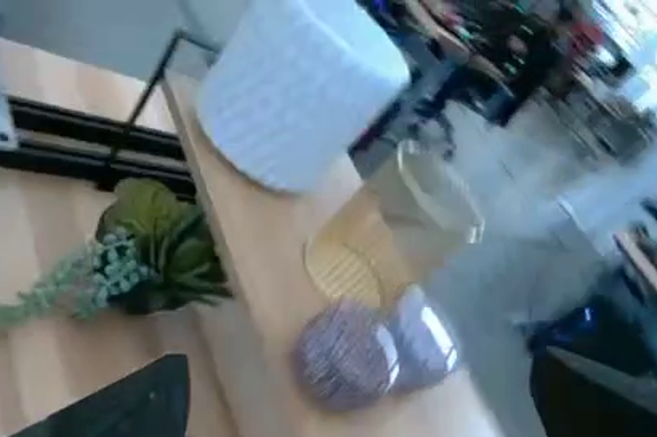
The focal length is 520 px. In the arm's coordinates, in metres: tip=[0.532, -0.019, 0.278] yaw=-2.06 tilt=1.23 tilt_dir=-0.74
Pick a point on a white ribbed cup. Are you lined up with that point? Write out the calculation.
White ribbed cup: pixel (292, 87)
Spot straight below the gripper: below the picture
Gap right in the picture ~ 0.014 m
Gap up in the picture ~ 0.280 m
Picture right, in the arm's axes = (cos(yaw), sin(yaw)) = (cos(-2.06), sin(-2.06)) = (-0.470, -0.883)
Picture up, in the arm's axes = (-sin(yaw), cos(yaw)) = (0.883, -0.470)
Move = gap right * picture right + gap up * picture up = 0.014 * (-0.470, -0.883) + 0.280 * (0.883, -0.470) = (0.241, -0.144) m
New position = tip + move = (0.532, -0.019) + (0.241, -0.144) = (0.773, -0.163) m
Length of the move = sqrt(0.241**2 + (-0.144)**2) = 0.281 m
Lined up (within 0.02 m)? 0.281 >= 0.02, so no
